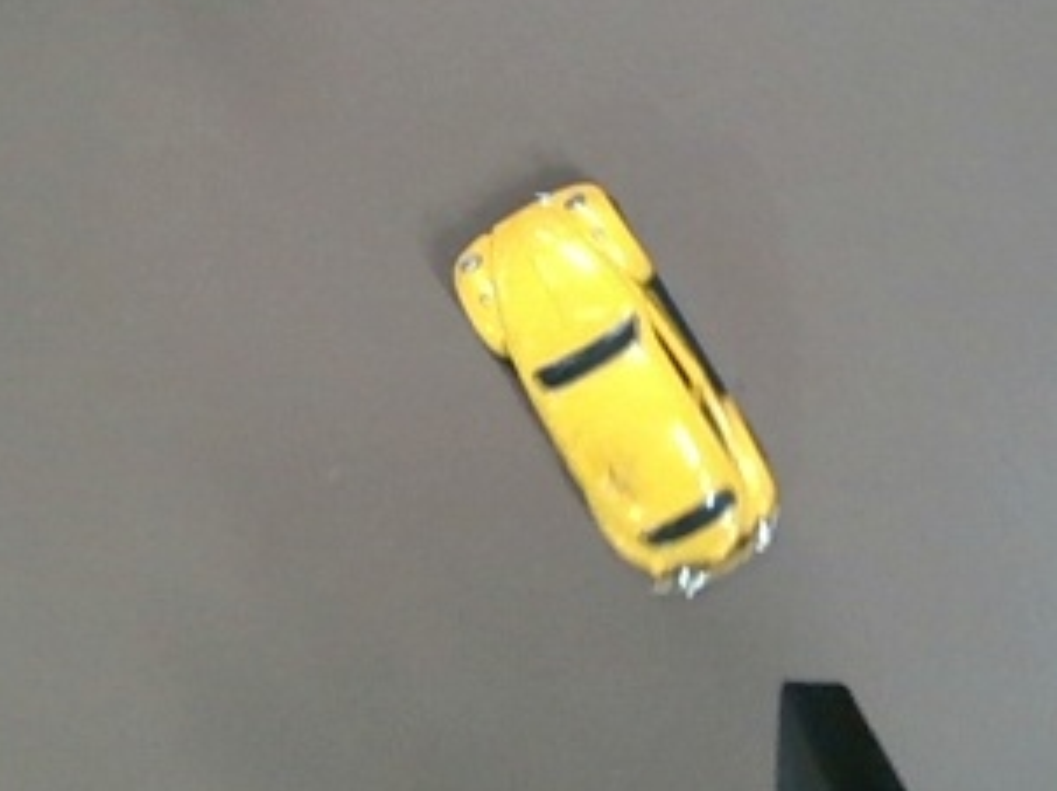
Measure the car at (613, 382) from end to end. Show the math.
True span ≈ 10.7 cm
Edges: (511, 211), (725, 568)
Span in pixels = √((725 - 511)² + (568 - 211)²) = 416 px
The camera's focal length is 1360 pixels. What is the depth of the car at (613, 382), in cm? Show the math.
Depth = focal length × true span / span in pixels = 1360 × 10.7 / 416 = 35.0 cm
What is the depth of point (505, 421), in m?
0.372
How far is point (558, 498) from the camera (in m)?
0.374
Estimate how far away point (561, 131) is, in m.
0.361
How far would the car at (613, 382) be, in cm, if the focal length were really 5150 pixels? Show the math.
Depth = focal length × true span / span in pixels = 5150 × 10.7 / 416 = 132.5 cm
